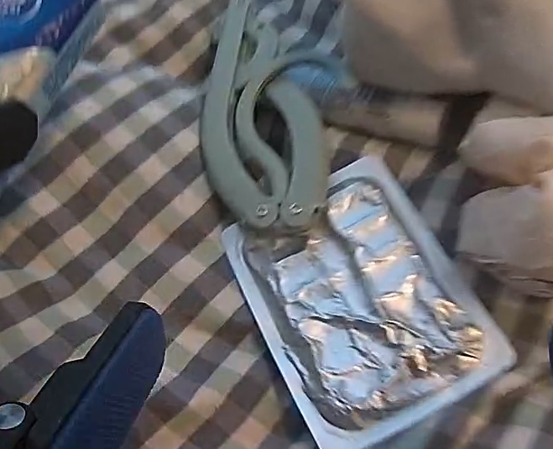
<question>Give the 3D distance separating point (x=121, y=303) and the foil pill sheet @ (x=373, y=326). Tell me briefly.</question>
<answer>Approximately 3.5 inches.</answer>
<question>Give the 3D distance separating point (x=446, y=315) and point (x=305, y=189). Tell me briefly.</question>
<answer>Approximately 2.7 inches.</answer>
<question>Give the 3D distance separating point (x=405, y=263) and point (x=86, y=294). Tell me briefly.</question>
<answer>Approximately 4.5 inches.</answer>
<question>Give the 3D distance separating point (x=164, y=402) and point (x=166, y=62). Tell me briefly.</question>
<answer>Approximately 6.1 inches.</answer>
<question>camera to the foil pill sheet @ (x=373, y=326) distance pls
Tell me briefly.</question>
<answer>Roughly 6.6 inches.</answer>
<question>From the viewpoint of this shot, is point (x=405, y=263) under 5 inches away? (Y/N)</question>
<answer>N</answer>
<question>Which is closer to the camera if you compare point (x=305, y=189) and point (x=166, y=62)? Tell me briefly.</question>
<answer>Point (x=305, y=189) is the nearer one.</answer>
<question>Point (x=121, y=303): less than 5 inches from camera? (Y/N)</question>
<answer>N</answer>
